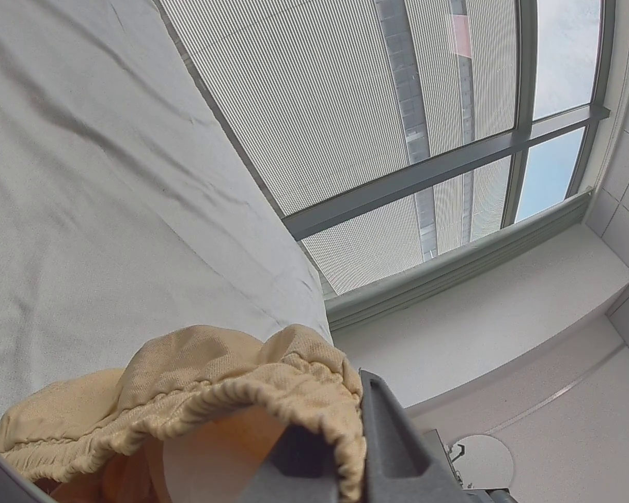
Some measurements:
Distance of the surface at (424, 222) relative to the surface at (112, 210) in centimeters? 172.6 cm
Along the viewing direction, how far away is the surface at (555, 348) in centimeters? 198.2 cm
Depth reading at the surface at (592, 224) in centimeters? 181.6 cm
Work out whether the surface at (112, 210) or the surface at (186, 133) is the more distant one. the surface at (186, 133)
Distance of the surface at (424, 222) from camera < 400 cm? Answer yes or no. yes
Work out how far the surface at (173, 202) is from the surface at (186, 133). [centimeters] 27.1 cm
